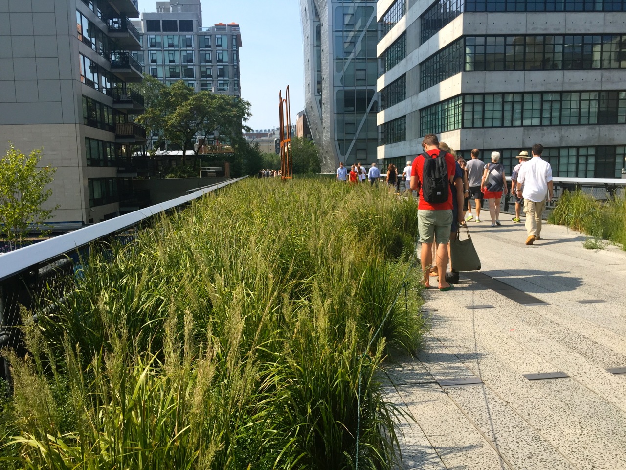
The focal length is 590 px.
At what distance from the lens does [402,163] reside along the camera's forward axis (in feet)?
185

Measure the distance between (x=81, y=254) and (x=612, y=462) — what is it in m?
4.07

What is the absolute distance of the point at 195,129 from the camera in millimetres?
69750

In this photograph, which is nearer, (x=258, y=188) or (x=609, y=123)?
(x=258, y=188)

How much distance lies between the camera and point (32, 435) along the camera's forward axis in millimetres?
2029

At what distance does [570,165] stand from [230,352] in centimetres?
4372

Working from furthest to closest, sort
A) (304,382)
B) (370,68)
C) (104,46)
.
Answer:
(370,68) → (104,46) → (304,382)

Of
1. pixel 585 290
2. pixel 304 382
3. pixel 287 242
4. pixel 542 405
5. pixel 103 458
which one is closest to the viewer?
pixel 103 458

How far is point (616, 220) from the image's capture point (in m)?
11.8

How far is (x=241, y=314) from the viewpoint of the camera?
367 centimetres

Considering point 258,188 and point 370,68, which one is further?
point 370,68

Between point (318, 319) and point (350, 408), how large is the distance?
52 centimetres

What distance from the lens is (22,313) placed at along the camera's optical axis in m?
2.76

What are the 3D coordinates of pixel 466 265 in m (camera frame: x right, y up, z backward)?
(2.11, -0.42, -8.10)

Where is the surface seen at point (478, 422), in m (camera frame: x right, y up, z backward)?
(1.07, -1.22, -3.83)

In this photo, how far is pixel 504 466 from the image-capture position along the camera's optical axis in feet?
10.8

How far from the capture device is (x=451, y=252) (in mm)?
8148

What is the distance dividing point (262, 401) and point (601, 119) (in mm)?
44071

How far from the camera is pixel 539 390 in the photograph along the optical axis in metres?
4.36

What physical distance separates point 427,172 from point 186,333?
588cm

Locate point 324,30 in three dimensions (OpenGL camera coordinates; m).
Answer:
(1.42, 26.43, -76.31)

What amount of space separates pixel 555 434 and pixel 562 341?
6.68 ft

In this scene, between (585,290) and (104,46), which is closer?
(585,290)
